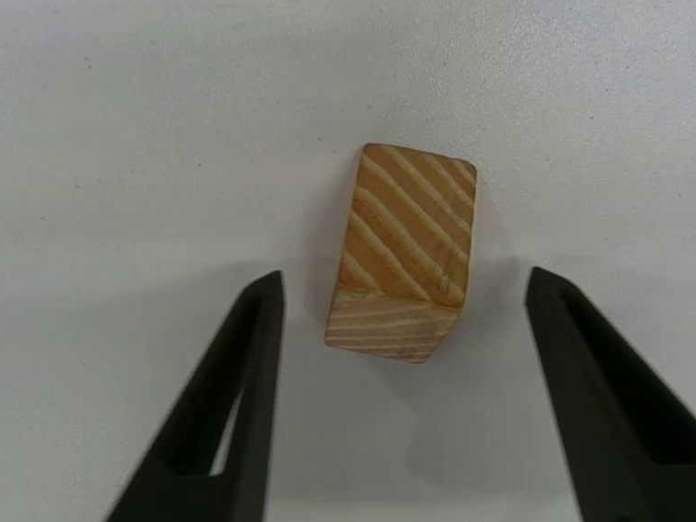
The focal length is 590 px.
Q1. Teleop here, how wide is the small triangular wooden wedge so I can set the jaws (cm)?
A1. 2.6 centimeters

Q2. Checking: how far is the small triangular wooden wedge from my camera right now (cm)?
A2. 11.6 centimeters

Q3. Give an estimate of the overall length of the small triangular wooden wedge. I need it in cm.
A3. 4.7 centimeters

